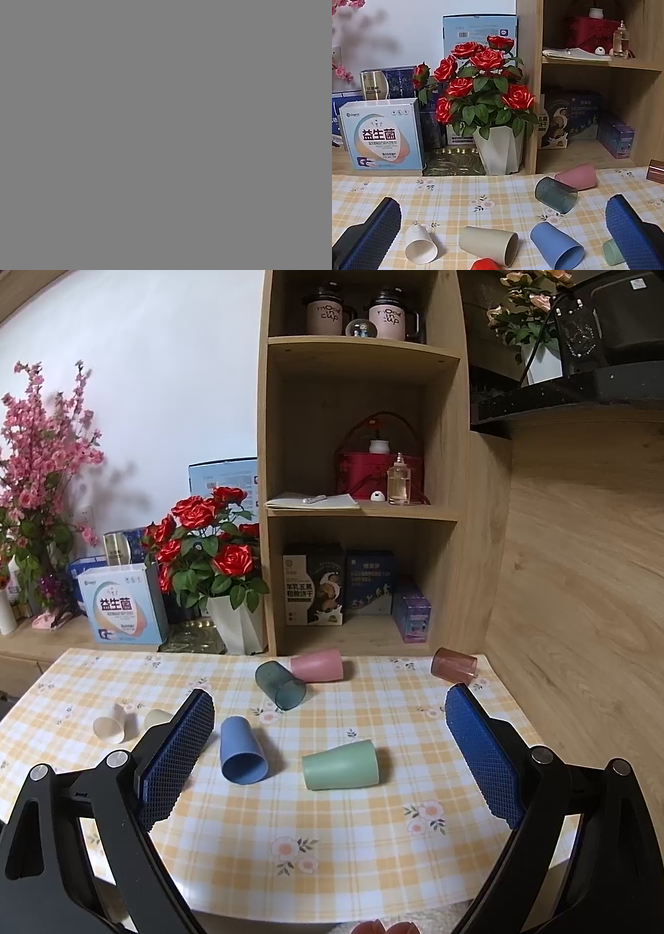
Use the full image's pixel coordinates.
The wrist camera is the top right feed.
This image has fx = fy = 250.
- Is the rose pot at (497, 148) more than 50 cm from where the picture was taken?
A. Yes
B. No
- A
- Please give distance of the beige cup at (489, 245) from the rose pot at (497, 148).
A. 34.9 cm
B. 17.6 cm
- A
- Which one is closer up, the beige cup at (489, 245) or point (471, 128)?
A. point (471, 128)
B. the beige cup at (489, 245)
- B
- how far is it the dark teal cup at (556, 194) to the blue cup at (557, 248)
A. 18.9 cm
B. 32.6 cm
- A
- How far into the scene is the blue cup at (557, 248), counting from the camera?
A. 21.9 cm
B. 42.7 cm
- B
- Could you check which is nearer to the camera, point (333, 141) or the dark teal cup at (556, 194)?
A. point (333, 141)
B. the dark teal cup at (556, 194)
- B
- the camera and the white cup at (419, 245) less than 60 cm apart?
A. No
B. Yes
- B
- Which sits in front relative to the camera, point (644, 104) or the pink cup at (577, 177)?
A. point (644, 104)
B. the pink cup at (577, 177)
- B
